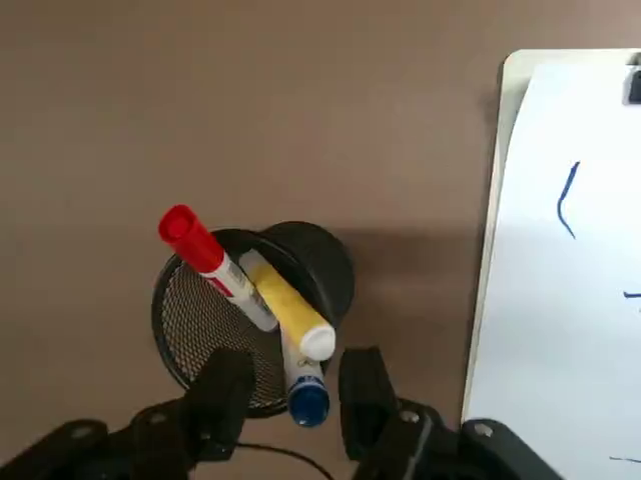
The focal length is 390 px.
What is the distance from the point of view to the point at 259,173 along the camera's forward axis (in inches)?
10.35

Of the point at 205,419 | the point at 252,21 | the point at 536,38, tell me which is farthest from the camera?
the point at 252,21

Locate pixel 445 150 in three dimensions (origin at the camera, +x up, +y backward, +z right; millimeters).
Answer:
(57, -236, 74)

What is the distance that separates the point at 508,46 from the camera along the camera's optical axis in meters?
0.221

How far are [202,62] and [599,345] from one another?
0.310m

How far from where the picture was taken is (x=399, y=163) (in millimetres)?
243

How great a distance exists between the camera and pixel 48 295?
314 mm

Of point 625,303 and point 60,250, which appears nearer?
point 625,303

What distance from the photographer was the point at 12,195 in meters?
0.308

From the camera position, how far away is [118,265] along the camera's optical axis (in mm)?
296

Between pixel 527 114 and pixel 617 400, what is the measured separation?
18.1cm

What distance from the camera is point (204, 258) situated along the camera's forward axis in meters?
0.150

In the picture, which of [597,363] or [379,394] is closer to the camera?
[379,394]

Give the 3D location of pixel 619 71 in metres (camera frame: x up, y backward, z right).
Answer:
(0.094, -0.209, 0.161)

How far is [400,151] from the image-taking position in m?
0.242

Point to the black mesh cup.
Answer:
(216, 325)

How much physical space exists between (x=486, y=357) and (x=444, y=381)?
0.104 feet

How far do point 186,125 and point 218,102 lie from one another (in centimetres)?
2.9
